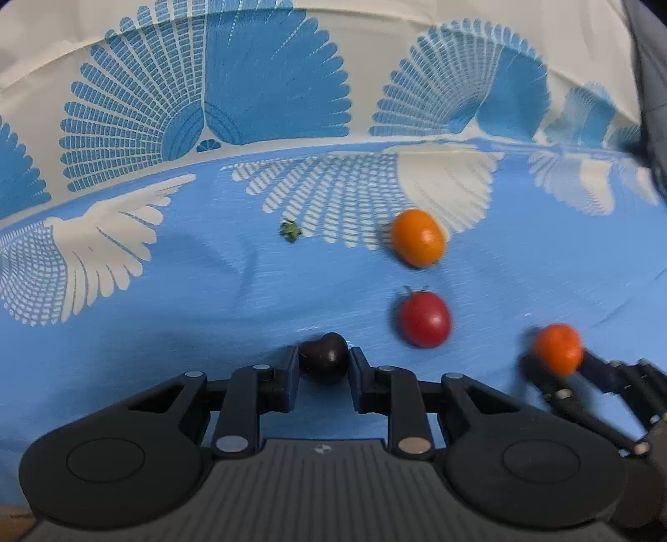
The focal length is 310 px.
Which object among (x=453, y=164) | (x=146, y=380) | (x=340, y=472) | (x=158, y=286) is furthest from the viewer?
(x=453, y=164)

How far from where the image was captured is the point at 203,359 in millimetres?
165

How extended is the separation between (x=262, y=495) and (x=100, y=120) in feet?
0.912

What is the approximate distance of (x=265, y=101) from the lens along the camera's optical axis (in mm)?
228

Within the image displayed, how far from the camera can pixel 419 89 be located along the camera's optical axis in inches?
10.14

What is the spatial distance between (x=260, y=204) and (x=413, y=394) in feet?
0.581

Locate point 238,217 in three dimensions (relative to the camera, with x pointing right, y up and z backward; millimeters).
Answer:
(-61, 44, -211)

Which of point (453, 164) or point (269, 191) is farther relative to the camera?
point (453, 164)

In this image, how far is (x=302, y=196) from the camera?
22.8 cm

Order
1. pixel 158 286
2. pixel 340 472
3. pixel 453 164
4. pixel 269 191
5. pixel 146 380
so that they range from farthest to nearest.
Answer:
pixel 453 164 > pixel 269 191 > pixel 158 286 > pixel 146 380 > pixel 340 472

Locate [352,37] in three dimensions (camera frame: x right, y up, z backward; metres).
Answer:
(0.024, 0.209, -0.207)

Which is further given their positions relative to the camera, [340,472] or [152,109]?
[152,109]

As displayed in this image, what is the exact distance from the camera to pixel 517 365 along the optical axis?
171 mm

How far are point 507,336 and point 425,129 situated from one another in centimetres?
22.6

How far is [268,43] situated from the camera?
192 mm

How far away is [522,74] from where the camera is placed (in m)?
0.255

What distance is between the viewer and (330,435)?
0.486 ft

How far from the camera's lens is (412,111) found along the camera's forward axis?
274 mm

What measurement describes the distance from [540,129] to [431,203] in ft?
0.913

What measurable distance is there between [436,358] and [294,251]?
0.115 meters

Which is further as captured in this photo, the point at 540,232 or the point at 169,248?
the point at 540,232

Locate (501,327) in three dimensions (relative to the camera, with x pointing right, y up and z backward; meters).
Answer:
(0.121, -0.033, -0.186)

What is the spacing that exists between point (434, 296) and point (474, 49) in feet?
0.901
